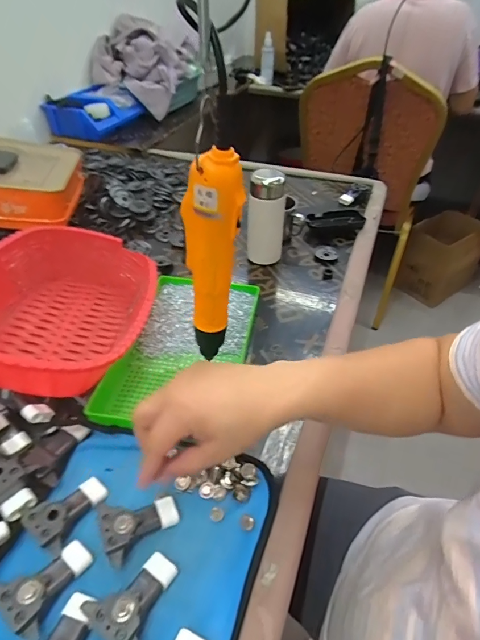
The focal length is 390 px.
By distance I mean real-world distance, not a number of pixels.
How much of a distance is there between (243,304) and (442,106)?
1128 mm

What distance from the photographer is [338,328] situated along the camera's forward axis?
0.54 metres

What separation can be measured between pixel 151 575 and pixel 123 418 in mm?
140

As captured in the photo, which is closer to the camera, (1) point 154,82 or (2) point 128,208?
(2) point 128,208

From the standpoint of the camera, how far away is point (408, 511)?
0.45 meters

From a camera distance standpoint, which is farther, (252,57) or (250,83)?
(252,57)

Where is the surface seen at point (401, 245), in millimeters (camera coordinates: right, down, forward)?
(685, -314, 1665)

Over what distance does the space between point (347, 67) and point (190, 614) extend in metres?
1.36

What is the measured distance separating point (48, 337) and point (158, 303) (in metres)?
0.15

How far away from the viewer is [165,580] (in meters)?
0.31

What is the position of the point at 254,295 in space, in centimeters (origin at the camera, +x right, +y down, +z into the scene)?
(2.1, -3.5, 56.1)

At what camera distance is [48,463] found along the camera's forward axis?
373 millimetres

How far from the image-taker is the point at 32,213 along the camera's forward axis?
1.939 feet

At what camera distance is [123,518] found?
336 millimetres

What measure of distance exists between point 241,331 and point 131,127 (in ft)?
3.16

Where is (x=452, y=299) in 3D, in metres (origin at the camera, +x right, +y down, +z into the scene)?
(1.059, -0.101, 1.961)

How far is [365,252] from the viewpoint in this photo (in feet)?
2.29

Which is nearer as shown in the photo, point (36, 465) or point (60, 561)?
point (60, 561)

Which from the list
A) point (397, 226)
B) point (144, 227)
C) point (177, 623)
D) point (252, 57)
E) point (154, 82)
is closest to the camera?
point (177, 623)

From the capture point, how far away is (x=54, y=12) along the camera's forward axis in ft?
4.62

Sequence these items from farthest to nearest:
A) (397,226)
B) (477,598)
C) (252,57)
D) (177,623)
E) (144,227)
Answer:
(252,57) → (397,226) → (144,227) → (177,623) → (477,598)

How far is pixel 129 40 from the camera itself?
3.946 ft

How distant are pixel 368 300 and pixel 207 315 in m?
1.48
